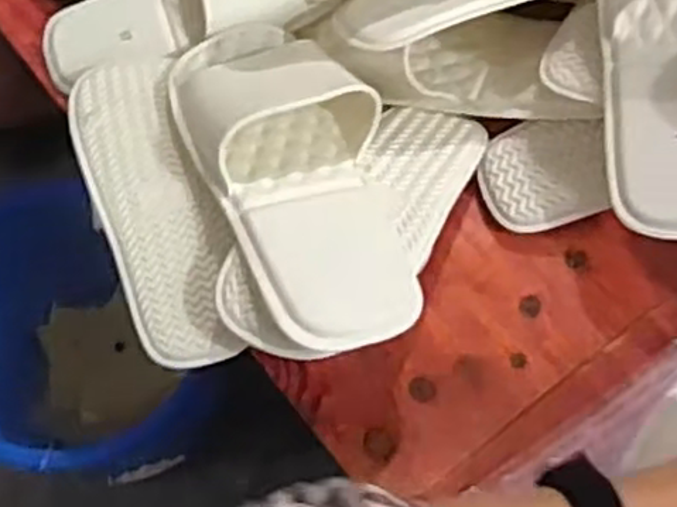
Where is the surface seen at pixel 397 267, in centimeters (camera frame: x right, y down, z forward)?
(3.5, 0.8, 56.6)

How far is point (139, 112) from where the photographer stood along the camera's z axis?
0.648 metres

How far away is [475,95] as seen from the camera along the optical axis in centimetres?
65.8

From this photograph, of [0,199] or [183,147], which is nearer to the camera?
[183,147]

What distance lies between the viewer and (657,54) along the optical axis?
22.62 inches

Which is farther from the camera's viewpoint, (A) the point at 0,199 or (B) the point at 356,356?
(A) the point at 0,199

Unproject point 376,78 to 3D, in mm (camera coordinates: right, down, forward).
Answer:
(27, -121, 663)

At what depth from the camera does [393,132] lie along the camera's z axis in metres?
0.651

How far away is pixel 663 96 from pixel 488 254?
151 millimetres

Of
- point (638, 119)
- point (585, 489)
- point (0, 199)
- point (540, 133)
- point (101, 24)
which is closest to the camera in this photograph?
point (585, 489)

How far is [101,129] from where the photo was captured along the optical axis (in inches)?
25.16

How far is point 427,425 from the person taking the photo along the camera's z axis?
1.945 feet

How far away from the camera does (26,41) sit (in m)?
0.741

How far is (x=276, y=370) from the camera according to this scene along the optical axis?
24.05 inches

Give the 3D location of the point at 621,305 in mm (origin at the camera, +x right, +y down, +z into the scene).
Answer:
(183, 34, 616)

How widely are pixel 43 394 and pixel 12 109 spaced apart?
0.358 m

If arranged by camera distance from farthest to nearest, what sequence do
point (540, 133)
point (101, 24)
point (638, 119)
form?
point (101, 24) → point (540, 133) → point (638, 119)

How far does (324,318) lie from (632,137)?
0.712ft

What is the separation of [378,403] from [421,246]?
0.340 feet

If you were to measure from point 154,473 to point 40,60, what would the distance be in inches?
17.48

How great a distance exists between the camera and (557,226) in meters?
0.633

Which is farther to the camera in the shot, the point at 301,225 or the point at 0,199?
the point at 0,199

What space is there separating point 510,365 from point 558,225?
100 millimetres
